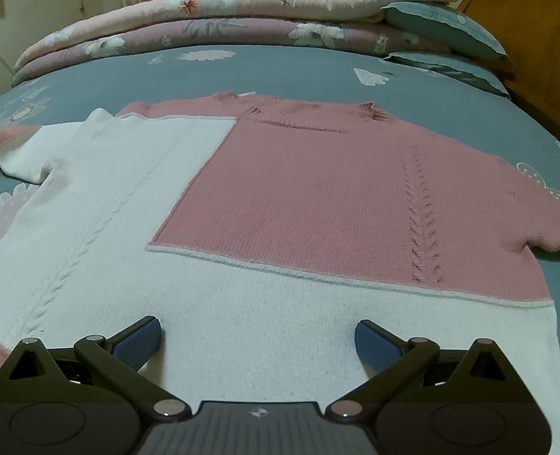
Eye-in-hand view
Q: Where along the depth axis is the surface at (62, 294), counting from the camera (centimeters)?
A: Approximately 14.4 cm
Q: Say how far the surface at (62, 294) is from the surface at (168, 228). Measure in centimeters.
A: Approximately 8.3 cm
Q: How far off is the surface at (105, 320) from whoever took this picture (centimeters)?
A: Approximately 13.6 cm
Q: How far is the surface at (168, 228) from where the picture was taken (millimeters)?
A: Approximately 189 mm
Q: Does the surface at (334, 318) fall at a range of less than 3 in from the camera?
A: Nope
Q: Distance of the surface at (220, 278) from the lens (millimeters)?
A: Approximately 162 mm
